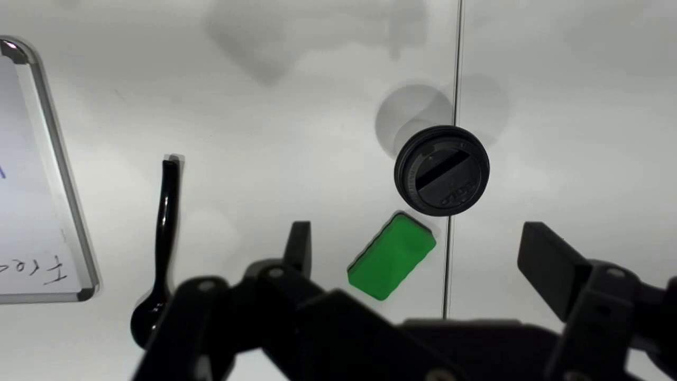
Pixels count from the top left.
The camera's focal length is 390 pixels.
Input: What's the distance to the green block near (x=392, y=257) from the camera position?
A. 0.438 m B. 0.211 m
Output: A
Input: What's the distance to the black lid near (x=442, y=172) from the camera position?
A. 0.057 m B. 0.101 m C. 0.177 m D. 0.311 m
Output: D
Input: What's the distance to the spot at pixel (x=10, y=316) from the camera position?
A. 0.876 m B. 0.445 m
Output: B
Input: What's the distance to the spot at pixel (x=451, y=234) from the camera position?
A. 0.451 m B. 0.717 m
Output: A
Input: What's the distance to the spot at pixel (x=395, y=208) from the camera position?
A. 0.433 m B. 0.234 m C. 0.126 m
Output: A
